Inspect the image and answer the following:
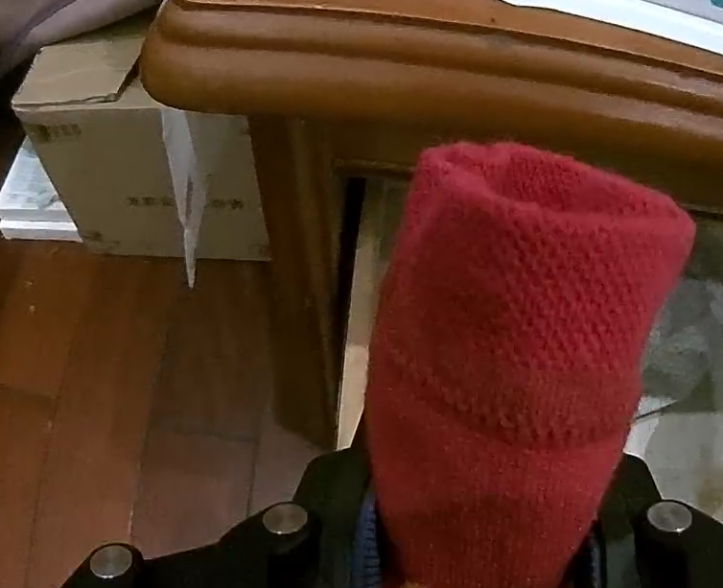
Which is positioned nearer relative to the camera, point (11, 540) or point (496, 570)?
point (496, 570)

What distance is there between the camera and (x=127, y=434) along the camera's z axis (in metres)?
0.56

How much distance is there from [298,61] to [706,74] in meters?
0.11

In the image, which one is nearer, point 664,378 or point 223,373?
point 664,378

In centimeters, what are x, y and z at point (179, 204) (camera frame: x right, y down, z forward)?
(-8.5, -4.0, 26.4)

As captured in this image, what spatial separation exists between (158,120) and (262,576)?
0.45m

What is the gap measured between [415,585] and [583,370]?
4.6 cm

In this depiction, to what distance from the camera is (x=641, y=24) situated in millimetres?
132

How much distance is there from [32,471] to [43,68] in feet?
1.28

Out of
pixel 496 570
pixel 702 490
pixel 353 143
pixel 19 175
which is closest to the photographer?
pixel 496 570

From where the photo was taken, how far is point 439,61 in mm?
134

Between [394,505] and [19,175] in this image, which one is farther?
[19,175]

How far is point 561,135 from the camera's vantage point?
141 millimetres

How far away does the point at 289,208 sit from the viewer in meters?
0.24

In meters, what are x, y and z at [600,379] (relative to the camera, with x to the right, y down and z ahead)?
(0.028, 0.011, 0.067)

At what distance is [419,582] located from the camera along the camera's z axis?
85 mm

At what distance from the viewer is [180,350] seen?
23.64 inches

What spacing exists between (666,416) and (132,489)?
1.567 feet

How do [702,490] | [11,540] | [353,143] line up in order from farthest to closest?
[11,540], [702,490], [353,143]

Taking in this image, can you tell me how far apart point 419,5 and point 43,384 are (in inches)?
23.54

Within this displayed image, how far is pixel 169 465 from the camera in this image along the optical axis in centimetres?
54.4

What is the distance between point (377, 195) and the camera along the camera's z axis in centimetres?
29.5

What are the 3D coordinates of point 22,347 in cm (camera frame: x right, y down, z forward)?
(-38.9, 6.5, 59.3)
